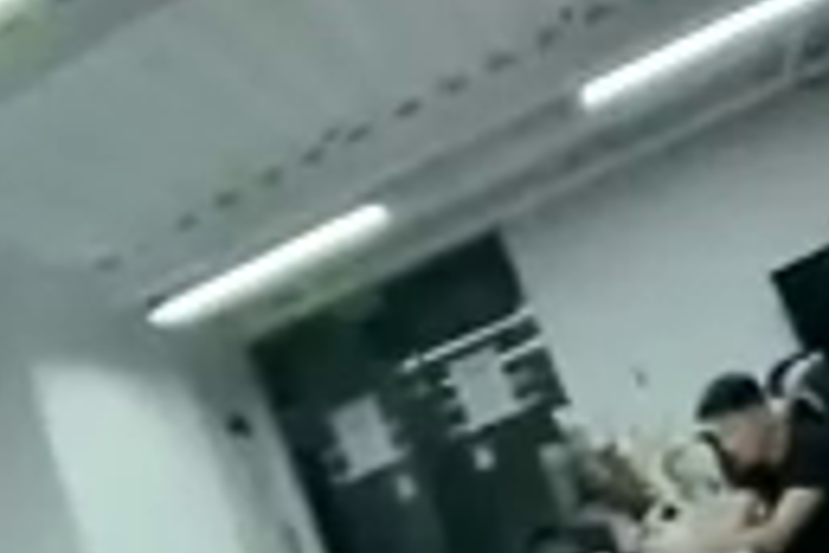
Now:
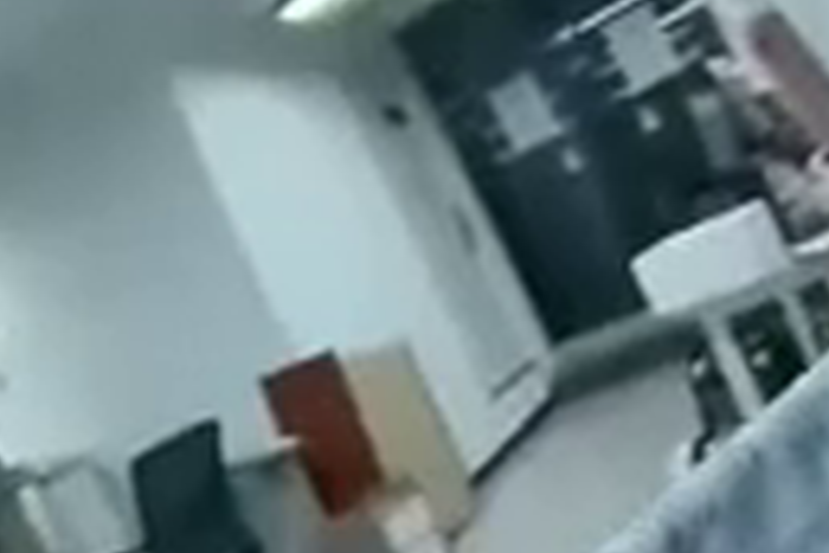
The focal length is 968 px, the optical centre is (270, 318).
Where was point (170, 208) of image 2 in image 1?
[11, 493]
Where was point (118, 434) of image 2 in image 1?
out of view
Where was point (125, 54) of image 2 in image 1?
out of view
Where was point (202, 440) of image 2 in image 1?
out of view
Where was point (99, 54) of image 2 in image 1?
out of view
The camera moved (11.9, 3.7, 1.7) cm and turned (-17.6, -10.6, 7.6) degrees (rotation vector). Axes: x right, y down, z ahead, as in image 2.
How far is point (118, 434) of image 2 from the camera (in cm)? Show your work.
Same point in image 1: out of view, so can't triangulate
Estimated depth ≈ 468.2 cm
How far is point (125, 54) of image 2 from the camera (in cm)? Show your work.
Same point in image 1: out of view, so can't triangulate
Estimated depth ≈ 423.9 cm
